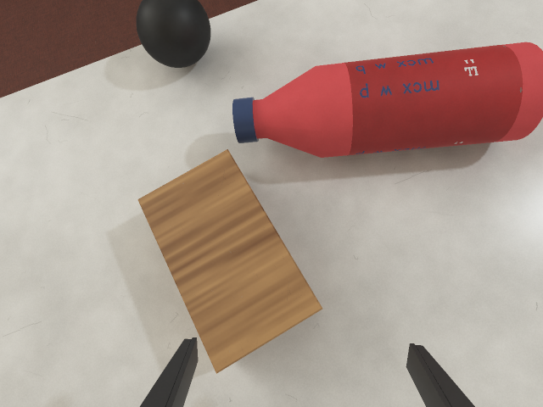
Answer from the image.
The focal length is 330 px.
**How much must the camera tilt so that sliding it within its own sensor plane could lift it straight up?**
Approximately 71°

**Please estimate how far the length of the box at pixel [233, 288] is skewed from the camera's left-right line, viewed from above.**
Approximately 60°

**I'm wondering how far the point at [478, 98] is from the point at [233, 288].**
Approximately 17.5cm

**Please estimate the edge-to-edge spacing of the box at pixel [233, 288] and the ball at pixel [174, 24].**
Approximately 9.6cm

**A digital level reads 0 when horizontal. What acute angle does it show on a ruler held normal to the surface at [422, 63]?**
Approximately 73°

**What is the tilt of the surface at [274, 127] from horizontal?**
Approximately 59°

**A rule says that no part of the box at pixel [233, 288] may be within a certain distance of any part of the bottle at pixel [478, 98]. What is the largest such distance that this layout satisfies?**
Approximately 1.1cm

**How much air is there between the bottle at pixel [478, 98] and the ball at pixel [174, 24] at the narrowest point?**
Approximately 6.2cm

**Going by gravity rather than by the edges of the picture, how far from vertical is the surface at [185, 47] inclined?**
Approximately 12°

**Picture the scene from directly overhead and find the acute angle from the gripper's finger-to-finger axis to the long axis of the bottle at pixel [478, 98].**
Approximately 4°

